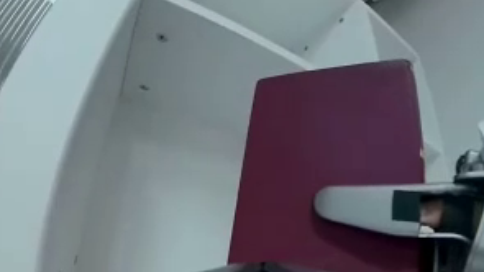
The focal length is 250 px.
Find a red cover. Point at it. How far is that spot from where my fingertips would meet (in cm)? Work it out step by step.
Where the fingertips would meet: at (280, 256), depth ≈ 11.0 cm
Red cover: at (338, 133), depth ≈ 19.9 cm
Ahead = object depth − fingertip depth = 19.9 − 11.0 = 8.9 cm
Right of the fingertips ≈ 5.5 cm
Down from the fingertips ≈ -6.1 cm
Total distance = √(ahead² + right² + down²) = √(8.9² + 5.5² + (-6.1)²) = 12.1 cm
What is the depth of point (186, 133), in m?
0.443
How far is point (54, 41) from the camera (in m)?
0.137
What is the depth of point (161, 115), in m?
0.425
